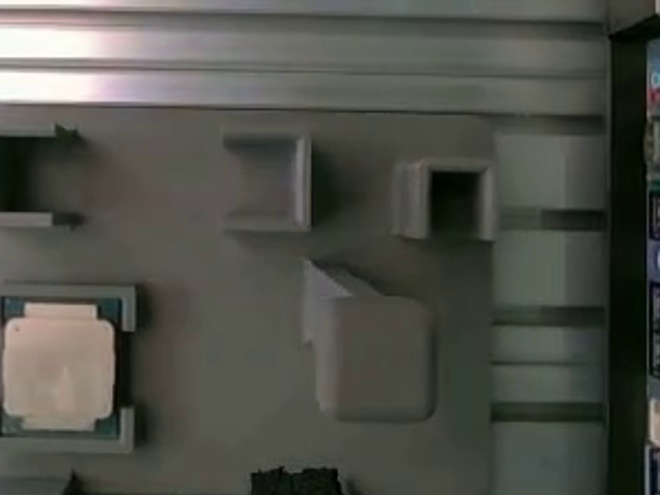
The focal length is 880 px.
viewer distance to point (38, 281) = 13.7 inches
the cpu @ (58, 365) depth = 13.2 inches
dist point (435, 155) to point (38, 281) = 6.7 inches
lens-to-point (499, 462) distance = 14.9 inches
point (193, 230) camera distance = 13.9 inches
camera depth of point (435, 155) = 14.3 inches
